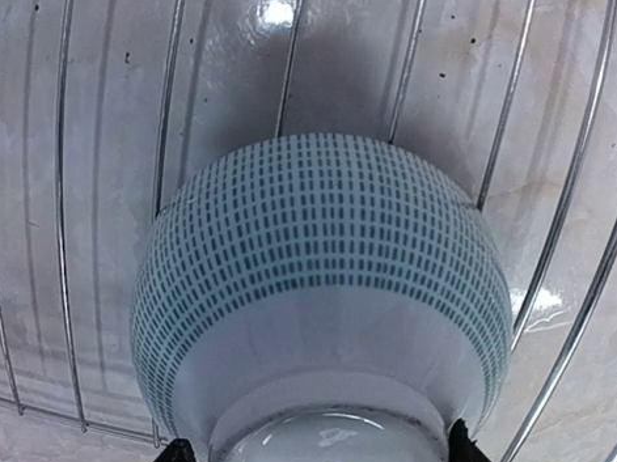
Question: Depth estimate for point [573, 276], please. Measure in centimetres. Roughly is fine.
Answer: 17 centimetres.

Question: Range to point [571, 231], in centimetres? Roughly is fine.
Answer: 16 centimetres.

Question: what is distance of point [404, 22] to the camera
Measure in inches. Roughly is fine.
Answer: 5 inches.

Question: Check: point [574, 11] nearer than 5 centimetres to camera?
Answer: Nope.

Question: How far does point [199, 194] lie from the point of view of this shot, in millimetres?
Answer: 106 millimetres.

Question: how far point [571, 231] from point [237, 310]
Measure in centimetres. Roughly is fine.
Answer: 14 centimetres.

